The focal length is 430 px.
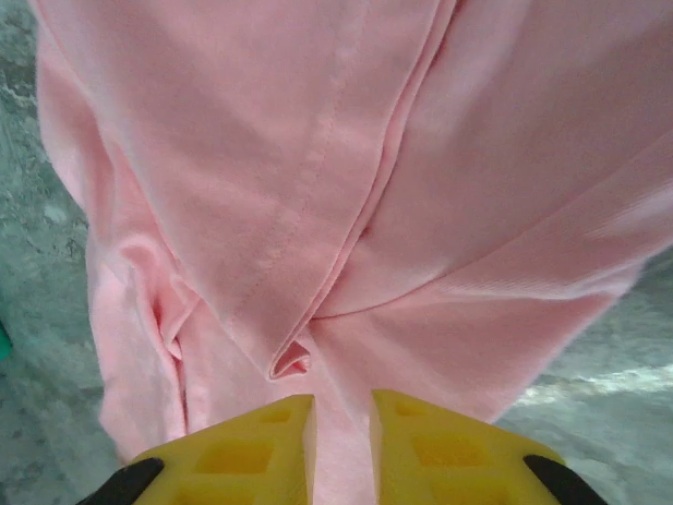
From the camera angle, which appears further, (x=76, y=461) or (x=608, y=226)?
(x=76, y=461)

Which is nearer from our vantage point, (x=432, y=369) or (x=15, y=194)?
(x=432, y=369)

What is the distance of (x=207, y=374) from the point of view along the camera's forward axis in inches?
8.73

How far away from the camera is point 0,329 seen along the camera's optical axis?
1.549 ft

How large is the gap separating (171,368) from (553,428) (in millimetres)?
189

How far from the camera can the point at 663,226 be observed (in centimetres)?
8.9

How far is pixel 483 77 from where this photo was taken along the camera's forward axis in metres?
0.099

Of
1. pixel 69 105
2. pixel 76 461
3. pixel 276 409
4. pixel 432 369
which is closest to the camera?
pixel 276 409

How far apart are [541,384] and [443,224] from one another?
0.053m

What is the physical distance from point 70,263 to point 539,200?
303 mm

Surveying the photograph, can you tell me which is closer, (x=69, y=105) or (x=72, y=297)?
(x=69, y=105)

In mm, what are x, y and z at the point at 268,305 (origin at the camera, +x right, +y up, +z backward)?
(-24, -19, -148)

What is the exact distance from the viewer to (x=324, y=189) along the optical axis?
5.37 inches

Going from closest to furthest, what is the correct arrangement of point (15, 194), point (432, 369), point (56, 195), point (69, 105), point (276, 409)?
point (276, 409), point (432, 369), point (69, 105), point (56, 195), point (15, 194)

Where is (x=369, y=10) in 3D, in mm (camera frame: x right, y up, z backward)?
(8, 63, -109)

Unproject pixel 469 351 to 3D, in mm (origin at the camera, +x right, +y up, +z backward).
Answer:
(39, -30, -126)

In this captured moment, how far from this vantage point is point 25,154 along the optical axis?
272 millimetres

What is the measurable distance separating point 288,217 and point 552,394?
3.79 inches

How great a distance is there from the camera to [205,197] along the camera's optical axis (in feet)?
0.499

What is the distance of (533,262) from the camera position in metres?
0.107

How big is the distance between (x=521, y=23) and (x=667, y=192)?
47 millimetres

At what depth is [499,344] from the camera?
12.1 cm

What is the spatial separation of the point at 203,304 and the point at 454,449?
14.8 cm
